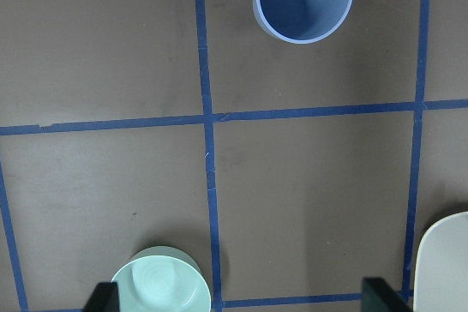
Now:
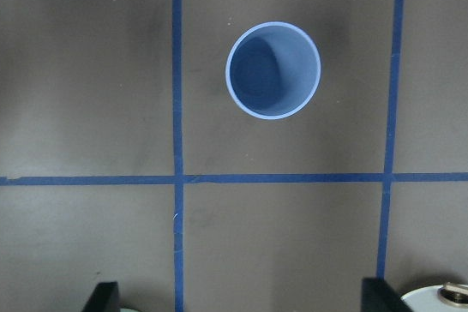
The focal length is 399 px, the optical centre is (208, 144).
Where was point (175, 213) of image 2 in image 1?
[206, 152]
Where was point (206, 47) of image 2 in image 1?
out of view
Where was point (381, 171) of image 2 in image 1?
[413, 99]
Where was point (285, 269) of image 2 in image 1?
[317, 202]
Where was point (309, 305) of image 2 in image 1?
[342, 236]
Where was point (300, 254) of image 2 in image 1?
[331, 187]
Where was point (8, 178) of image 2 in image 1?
[40, 126]
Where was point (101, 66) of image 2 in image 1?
[124, 6]
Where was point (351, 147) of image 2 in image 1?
[381, 76]
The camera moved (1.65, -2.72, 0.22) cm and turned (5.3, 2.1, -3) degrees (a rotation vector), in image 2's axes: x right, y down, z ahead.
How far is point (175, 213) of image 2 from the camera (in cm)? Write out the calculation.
In image 1: (206, 152)
Lens distortion: small
Corrected for the turn = (206, 152) rotated by (-5.3, -2.1, 3) degrees = (190, 189)
Disparity in y = 189 - 213 = -24 px
Pixels from centre = 189 - 144 = 45 px
Depth = (focal length * move down - pixels from centre * move ahead) / disparity = (399 * (-2.72) - 45 * 0.22) / (-24) = (-1085.28 - 9.9) / (-24) = -1095.18 / (-24) = 45.6 cm
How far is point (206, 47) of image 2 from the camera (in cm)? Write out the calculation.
In image 1: out of view, so can't triangulate
Estimated depth ~ 42.3 cm
